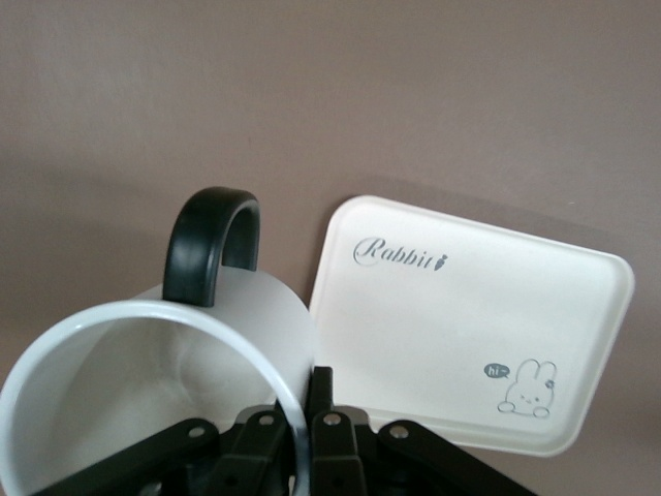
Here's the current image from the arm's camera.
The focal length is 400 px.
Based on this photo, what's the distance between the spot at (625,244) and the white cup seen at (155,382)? 42.7 centimeters
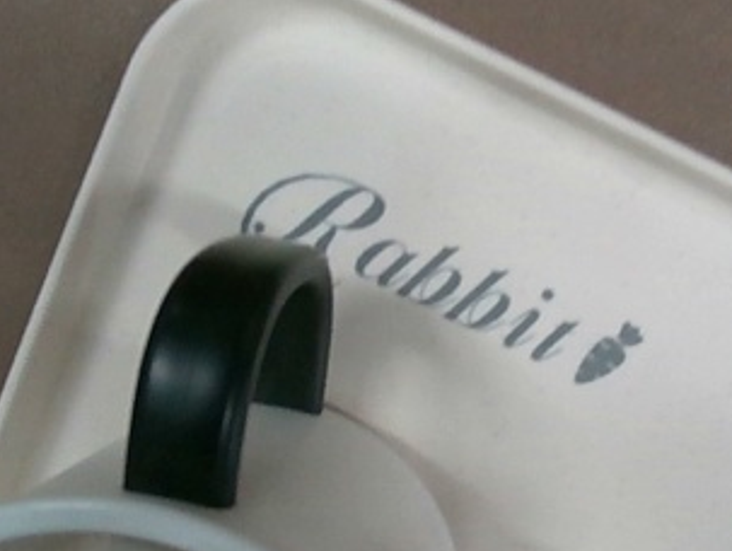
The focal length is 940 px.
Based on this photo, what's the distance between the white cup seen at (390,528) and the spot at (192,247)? 7.7 centimeters
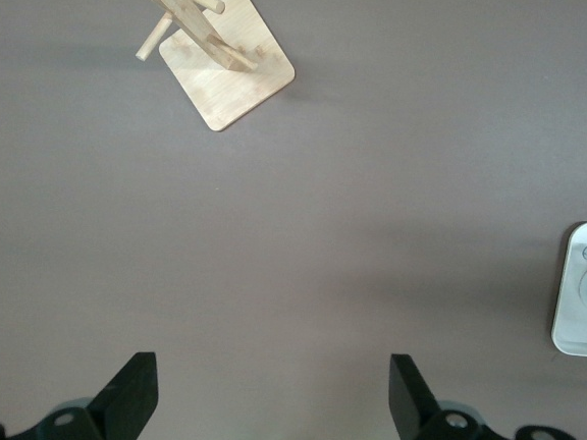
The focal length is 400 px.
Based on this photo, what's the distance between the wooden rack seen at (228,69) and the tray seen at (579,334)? 70.5 centimeters
